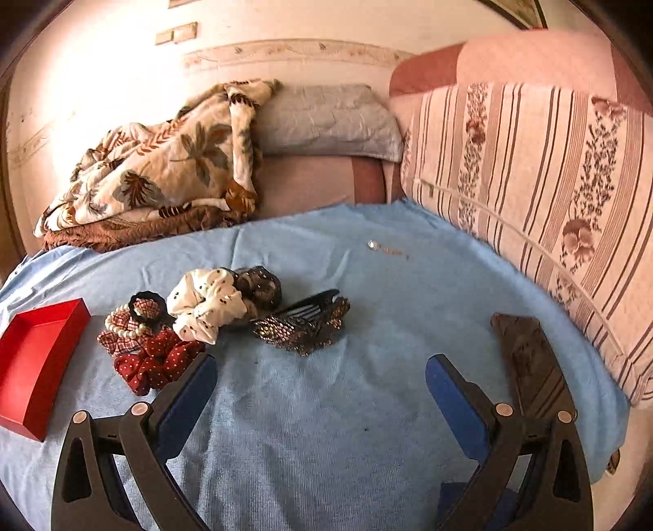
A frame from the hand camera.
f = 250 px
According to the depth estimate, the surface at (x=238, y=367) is nine inches from the camera.
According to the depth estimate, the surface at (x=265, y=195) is twenty-three inches from the camera.
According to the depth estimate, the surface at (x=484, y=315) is ten inches from the camera.
